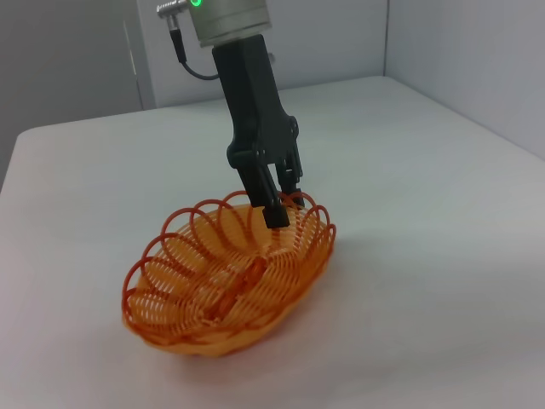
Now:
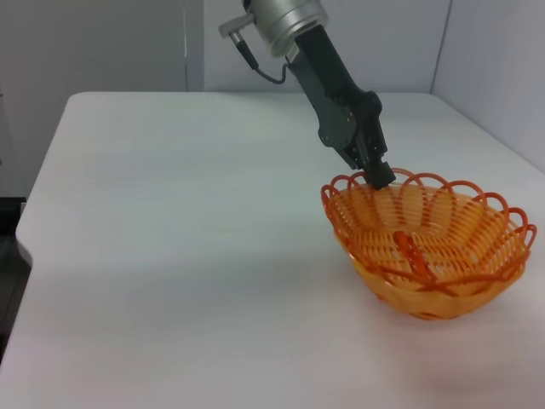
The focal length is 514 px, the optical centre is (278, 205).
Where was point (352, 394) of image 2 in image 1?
out of view
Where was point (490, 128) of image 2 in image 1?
[446, 102]
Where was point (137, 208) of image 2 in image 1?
[95, 246]
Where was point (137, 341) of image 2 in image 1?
[106, 393]
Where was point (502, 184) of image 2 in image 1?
[465, 158]
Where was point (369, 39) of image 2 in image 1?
[313, 30]
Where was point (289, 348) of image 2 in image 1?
[266, 372]
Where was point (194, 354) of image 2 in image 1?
[168, 397]
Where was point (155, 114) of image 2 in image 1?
[106, 141]
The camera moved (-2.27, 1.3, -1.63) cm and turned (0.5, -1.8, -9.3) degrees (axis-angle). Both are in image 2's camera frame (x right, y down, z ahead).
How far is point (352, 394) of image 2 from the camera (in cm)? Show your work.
Match in image 1: out of view, so can't triangulate
Estimated depth ≈ 32.7 cm
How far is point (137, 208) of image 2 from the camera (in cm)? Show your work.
Match in image 1: (95, 246)
Lens distortion: small
Without the rotation = (95, 246) rotated by (-0.5, 1.8, 9.3) degrees = (108, 222)
Parallax in x = 108 − 137 = -29 px
Pixels from centre = 108 − 278 = -170 px
Depth = (focal length × move right − pixels from centre × move ahead) ÷ parallax = (514 × (-2.27) − (-170) × (-1.63)) ÷ (-29) = (-1166.78 − 277.1) ÷ (-29) = -1443.88 ÷ (-29) = 49.8 cm
